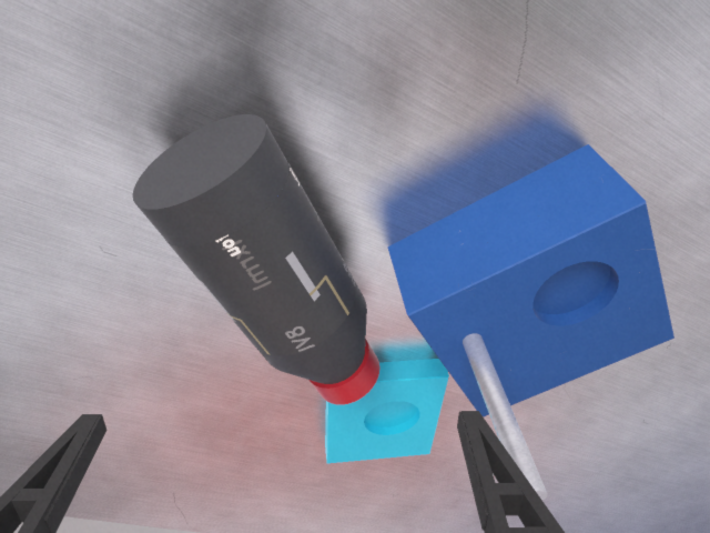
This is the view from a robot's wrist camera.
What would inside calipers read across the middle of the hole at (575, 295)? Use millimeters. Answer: 32
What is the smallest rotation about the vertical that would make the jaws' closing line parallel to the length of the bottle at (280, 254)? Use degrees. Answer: 67
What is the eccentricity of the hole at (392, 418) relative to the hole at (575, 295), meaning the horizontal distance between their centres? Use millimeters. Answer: 123
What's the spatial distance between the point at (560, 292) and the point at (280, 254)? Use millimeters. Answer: 110
